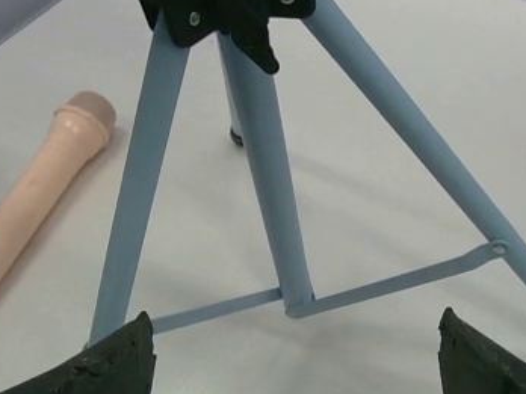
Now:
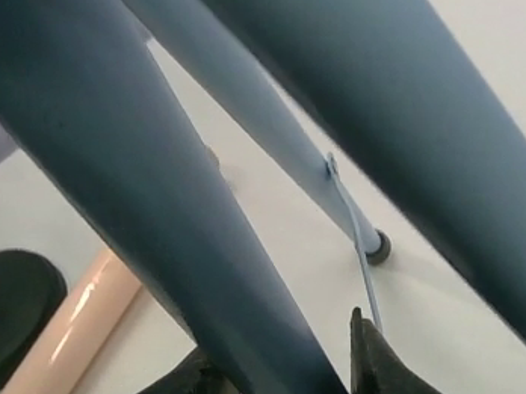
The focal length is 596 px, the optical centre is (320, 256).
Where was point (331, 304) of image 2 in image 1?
[204, 214]
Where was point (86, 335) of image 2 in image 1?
[14, 236]
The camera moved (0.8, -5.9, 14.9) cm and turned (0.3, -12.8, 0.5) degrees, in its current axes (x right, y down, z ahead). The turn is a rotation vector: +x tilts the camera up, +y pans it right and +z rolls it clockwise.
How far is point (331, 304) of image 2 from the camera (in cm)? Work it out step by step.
Match in image 1: (204, 214)
Lens distortion: small
With the camera's turn undone = (204, 214) rotated by (-0.3, 12.8, -0.5) degrees = (338, 218)
Parallax in y = 218 − 304 = -86 px
Pixels from centre = 218 − 256 = -38 px
Depth = (focal length × move down − pixels from centre × move ahead) / parallax = (596 × (-5.9) − (-38) × 14.9) / (-86) = (-3516.4 − (-566.2)) / (-86) = -2950.2 / (-86) = 34.3 cm
